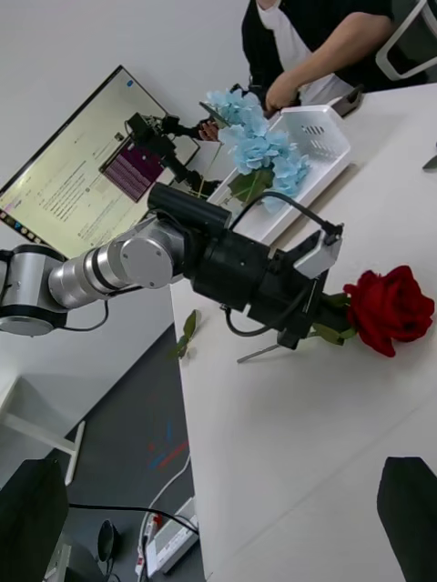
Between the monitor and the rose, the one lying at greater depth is the monitor.
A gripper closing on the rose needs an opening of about 78 mm.
